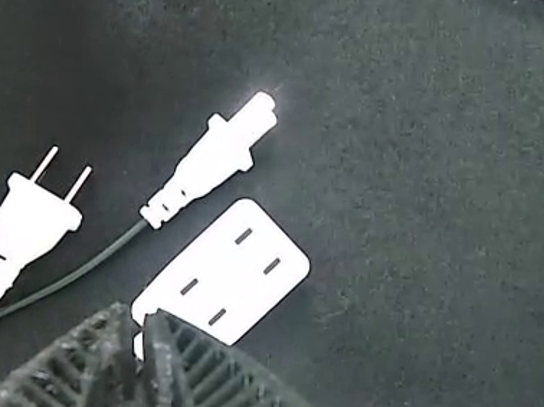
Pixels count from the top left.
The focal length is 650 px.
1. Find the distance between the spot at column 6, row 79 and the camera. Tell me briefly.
Maybe 20.6 cm.
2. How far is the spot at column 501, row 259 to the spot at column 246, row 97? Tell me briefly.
Around 9.8 cm.
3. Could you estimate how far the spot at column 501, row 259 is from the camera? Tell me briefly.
That's 22.4 cm.
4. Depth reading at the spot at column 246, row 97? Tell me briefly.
Estimated at 22.0 cm.
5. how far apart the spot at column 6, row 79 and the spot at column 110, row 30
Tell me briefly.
The distance is about 3.8 cm.
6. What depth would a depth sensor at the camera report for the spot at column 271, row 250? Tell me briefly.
18.7 cm from the camera.
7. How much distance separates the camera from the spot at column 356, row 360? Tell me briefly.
About 20.7 cm from the camera.
